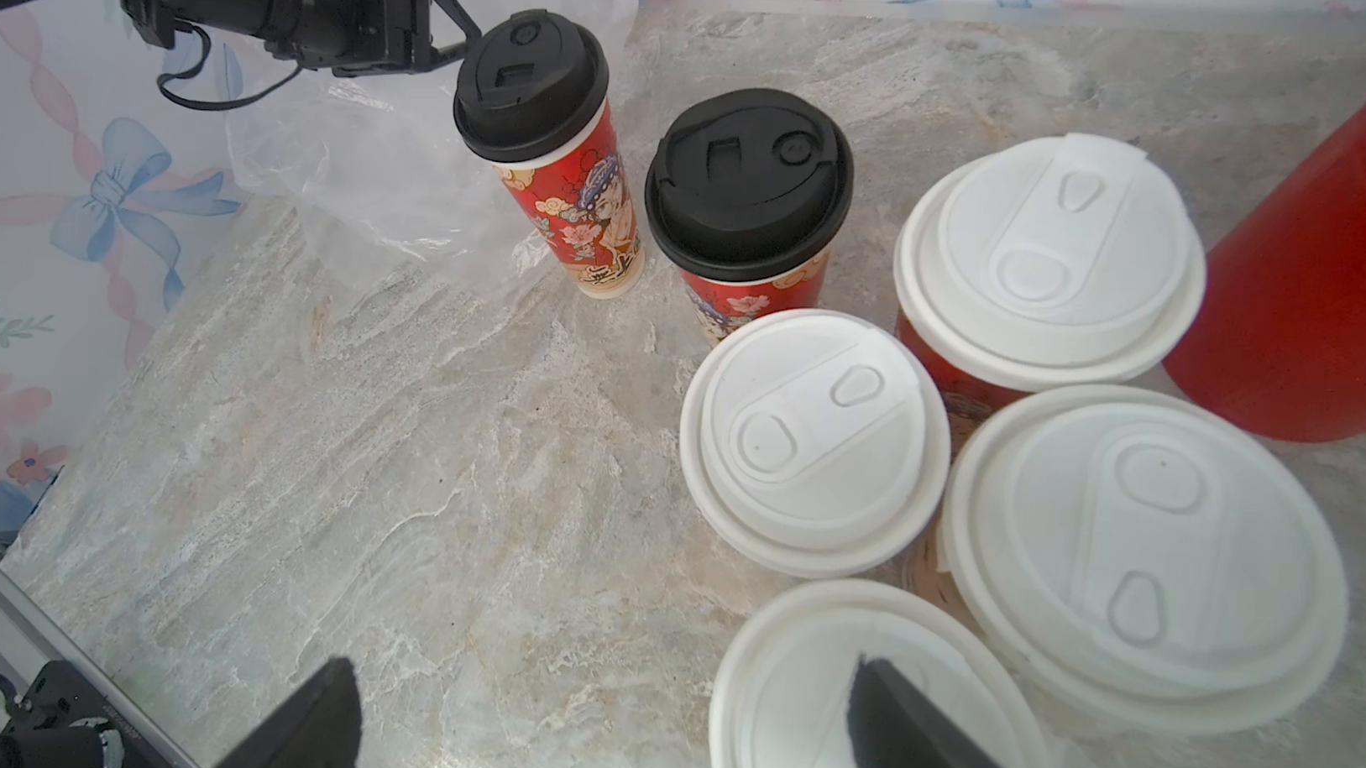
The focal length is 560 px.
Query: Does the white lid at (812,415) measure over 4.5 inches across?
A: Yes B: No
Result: B
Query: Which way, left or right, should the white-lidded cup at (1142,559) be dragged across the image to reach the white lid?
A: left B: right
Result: A
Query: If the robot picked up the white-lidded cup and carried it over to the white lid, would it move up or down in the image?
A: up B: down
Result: A
